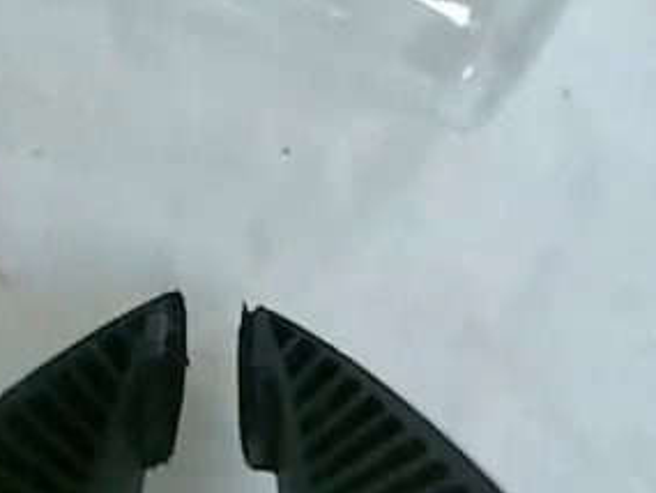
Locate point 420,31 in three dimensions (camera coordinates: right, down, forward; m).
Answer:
(0.012, -0.029, 0.139)

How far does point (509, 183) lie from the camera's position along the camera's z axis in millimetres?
139

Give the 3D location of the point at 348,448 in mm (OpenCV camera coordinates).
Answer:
(2, 21, 108)

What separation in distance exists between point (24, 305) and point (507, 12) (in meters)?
0.07

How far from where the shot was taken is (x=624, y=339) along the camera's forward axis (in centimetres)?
13.9

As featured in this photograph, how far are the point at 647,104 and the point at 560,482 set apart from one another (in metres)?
0.05

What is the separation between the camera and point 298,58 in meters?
0.14

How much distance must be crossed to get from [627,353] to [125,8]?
0.265ft

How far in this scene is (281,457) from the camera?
0.11 m

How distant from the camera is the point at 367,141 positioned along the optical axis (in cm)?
13.8

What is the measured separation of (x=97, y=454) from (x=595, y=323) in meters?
0.07

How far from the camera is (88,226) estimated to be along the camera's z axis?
0.14 metres

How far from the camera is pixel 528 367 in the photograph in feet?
0.45

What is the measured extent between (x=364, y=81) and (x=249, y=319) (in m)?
0.04

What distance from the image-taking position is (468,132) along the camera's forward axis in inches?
5.45

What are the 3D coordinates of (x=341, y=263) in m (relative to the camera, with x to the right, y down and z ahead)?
(0.002, 0.002, 0.138)

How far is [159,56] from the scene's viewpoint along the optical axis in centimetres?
13.8

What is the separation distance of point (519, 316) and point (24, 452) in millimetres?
66
